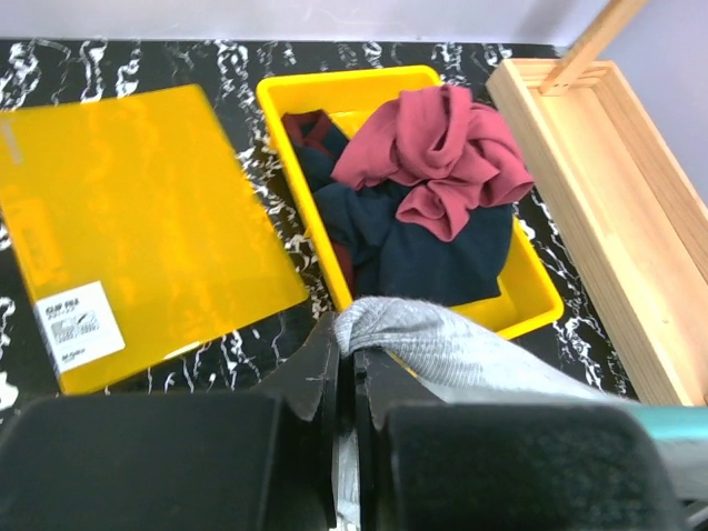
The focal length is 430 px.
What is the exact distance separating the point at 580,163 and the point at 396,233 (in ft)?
1.397

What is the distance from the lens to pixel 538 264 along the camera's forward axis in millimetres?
495

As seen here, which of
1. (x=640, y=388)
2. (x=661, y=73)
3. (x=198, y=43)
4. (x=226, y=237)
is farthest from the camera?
(x=661, y=73)

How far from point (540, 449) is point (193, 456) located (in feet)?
0.087

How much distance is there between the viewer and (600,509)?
29mm

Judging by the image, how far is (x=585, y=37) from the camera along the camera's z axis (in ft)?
2.076

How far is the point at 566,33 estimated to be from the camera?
2.609 feet

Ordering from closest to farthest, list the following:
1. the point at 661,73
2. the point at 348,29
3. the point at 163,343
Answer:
1. the point at 163,343
2. the point at 348,29
3. the point at 661,73

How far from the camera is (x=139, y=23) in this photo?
538 millimetres

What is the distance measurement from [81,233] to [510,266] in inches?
18.54

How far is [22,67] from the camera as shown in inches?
19.50

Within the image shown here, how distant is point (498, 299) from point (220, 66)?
0.470m

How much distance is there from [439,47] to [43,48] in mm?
554

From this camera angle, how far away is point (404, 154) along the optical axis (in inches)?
16.53

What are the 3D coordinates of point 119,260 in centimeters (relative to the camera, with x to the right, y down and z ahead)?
(-23.3, -0.5, 42.9)

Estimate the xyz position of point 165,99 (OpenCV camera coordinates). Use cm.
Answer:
(-23.0, -20.3, 52.7)

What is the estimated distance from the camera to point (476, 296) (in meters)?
0.469

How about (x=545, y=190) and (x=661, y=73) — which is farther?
(x=661, y=73)

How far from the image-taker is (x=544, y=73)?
69.4cm

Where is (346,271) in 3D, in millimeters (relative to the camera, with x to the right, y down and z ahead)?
(-8, 6, 445)

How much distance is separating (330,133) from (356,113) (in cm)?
8.1

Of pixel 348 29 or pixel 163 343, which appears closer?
pixel 163 343

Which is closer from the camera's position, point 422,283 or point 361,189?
point 422,283
